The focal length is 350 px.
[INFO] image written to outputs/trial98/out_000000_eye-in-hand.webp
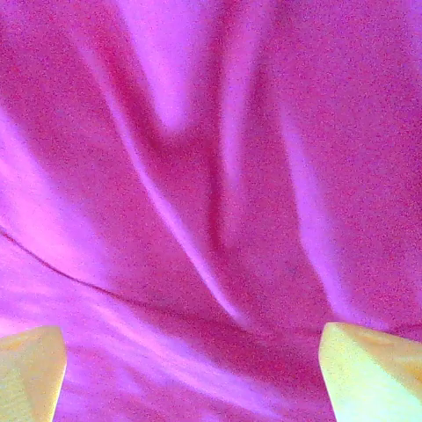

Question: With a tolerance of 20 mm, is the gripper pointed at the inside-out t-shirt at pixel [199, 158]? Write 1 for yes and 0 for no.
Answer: 0

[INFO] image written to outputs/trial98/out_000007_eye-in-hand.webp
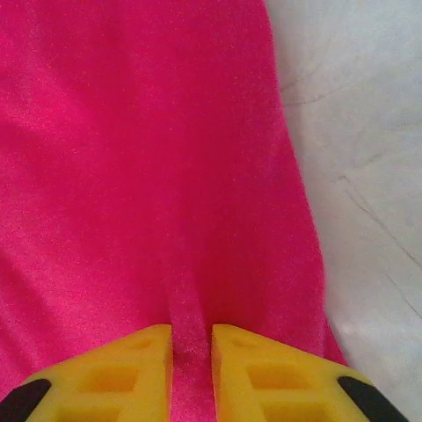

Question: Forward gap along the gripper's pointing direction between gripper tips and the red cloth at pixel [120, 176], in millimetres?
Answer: 39

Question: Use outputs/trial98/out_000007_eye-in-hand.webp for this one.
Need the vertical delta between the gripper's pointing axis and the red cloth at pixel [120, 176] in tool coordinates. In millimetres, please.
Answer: 33 up

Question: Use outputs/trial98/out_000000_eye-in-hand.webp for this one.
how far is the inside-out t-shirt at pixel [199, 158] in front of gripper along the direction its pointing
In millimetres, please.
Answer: 43

